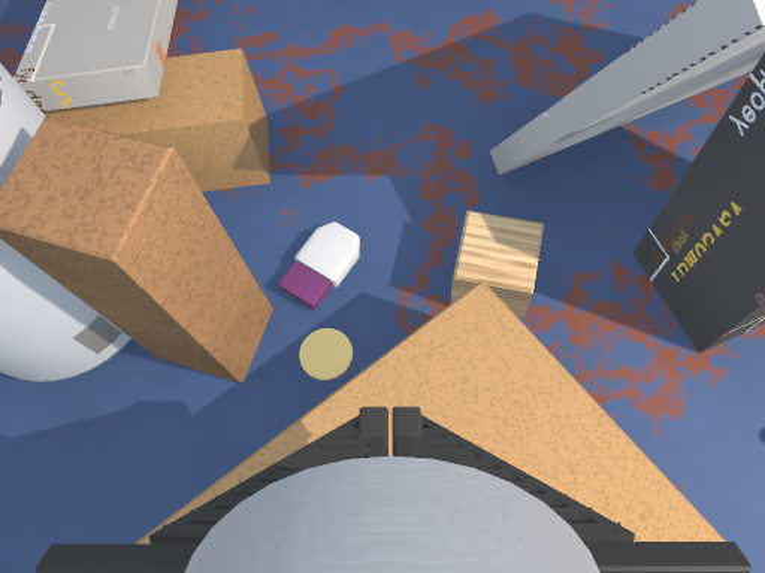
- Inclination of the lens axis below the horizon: 67°
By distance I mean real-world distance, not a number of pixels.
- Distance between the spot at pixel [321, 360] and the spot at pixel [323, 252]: 1.6 in
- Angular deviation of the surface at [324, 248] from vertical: 90°
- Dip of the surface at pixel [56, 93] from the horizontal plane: 76°
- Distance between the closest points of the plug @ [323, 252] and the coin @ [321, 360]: 0.3 in
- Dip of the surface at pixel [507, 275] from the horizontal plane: 0°
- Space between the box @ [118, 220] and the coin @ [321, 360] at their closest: 0.6 in
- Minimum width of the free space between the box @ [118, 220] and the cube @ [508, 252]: 2.6 in
